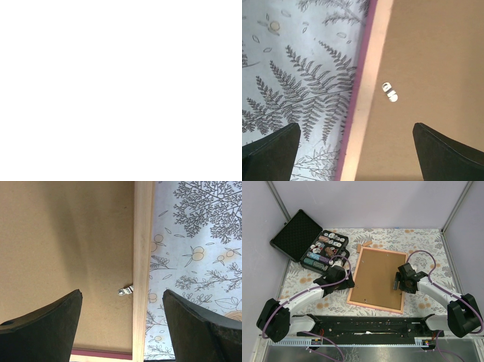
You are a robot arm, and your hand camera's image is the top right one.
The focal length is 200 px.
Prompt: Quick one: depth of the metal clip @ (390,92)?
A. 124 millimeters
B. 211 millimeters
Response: B

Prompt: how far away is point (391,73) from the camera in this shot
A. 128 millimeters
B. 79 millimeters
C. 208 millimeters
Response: C

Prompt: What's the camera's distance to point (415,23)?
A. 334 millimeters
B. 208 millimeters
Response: B

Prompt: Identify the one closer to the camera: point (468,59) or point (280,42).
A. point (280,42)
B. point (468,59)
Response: A

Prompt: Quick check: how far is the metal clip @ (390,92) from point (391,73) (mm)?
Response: 20 millimeters

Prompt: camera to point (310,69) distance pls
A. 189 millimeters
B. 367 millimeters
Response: A

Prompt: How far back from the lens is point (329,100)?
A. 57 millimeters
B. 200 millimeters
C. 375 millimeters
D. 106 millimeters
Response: B

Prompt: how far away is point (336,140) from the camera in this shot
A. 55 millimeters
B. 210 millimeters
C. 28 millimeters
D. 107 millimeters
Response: B

